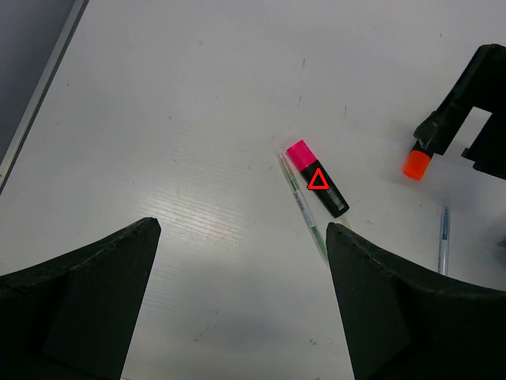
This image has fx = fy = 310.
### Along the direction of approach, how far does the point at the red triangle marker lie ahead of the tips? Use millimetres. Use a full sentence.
Looking down the gripper's axis, the fingertips are behind the point at the red triangle marker by 172mm.

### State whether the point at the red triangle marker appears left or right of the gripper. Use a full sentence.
To line up with the point at the red triangle marker, the gripper must shift right.

